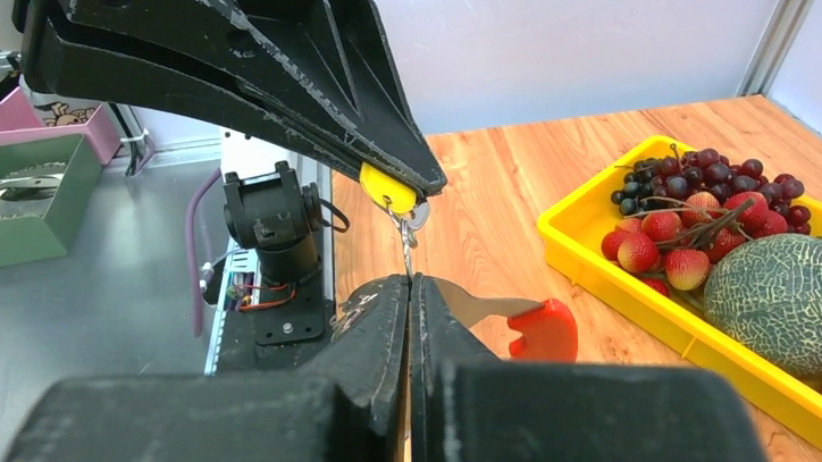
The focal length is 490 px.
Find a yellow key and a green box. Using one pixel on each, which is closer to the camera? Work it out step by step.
Yellow key: at (385, 191), depth ~ 16.5 cm
Green box: at (18, 240), depth ~ 58.0 cm
Depths: 16.5 < 58.0
Closer: yellow key
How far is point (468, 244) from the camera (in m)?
0.591
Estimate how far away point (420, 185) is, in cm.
17.2
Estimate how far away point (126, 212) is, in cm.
66.6
